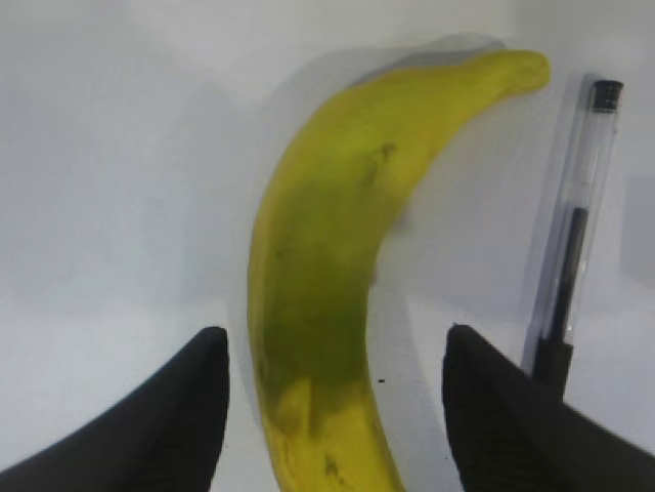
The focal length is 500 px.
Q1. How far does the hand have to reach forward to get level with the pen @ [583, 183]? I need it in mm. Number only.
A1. 56

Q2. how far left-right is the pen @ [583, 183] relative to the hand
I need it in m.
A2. right 0.079

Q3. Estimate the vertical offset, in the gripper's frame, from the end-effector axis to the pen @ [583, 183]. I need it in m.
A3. up 0.028

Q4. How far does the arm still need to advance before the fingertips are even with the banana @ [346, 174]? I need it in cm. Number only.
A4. 1.9

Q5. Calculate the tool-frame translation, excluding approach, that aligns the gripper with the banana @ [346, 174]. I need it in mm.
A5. right 2, up 41

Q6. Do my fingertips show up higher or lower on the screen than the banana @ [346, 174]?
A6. lower

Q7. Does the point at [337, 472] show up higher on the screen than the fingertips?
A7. no

